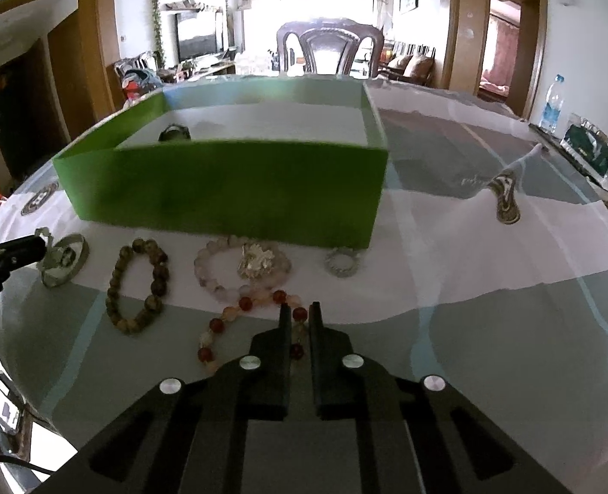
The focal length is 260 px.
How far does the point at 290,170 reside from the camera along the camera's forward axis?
13.8 centimetres

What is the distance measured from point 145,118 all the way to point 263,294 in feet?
0.96

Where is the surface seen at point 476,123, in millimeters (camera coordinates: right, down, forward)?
(364, -259, 423)

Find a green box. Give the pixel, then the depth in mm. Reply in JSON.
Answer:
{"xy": [228, 196], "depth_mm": 156}

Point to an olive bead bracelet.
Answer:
(138, 287)

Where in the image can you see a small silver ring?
(340,262)

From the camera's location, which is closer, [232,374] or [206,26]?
[232,374]

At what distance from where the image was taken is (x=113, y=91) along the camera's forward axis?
2.12 meters

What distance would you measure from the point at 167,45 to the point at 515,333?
4.57m

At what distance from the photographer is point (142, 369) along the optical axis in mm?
114

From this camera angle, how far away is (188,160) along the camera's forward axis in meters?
0.14

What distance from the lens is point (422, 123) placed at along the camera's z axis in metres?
0.38

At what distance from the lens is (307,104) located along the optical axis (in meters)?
0.29

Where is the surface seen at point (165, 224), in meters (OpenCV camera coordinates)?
(-0.107, -0.017, 0.184)

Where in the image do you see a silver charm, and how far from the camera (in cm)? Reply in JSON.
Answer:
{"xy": [241, 269], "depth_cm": 16.2}

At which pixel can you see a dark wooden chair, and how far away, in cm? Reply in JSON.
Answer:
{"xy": [327, 46], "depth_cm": 86.3}

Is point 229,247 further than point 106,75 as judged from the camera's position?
No

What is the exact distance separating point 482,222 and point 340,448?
0.21m

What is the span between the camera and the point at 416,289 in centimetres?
15.3

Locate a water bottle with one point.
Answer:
(552,102)

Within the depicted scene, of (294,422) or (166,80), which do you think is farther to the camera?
(166,80)

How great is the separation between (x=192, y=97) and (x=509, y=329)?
16.48 inches

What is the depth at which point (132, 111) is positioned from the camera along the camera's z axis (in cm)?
24.2
